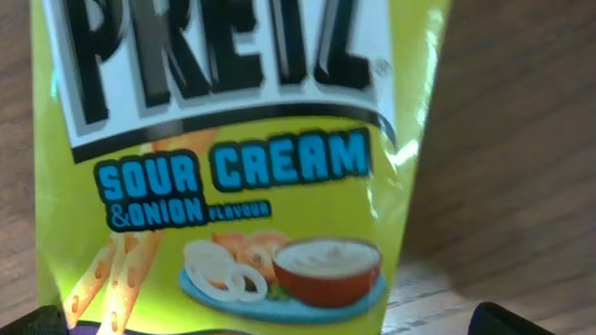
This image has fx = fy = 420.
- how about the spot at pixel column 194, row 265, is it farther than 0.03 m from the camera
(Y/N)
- Y
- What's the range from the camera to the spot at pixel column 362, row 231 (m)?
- 0.077 m
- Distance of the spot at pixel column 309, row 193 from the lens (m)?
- 0.076 m
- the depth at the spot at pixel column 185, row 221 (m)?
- 0.078 m
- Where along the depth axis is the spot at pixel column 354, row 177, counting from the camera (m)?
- 0.076 m
